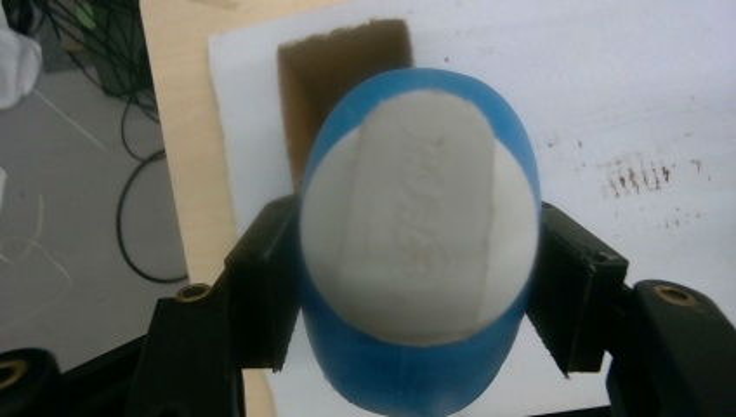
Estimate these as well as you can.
Quick check: how far is the point at (111, 294) from the point at (108, 18)? Use centimeters. Tell me briefly. About 82.3 centimetres apart.
What distance is the point at (46, 91) from the camera at? Use centimeters. Tell me briefly. It's 117.2 centimetres away.
I'm wondering how far the point at (144, 164) is from the point at (679, 264). Use centimeters. Tell me briefly. They're about 127.5 centimetres apart.
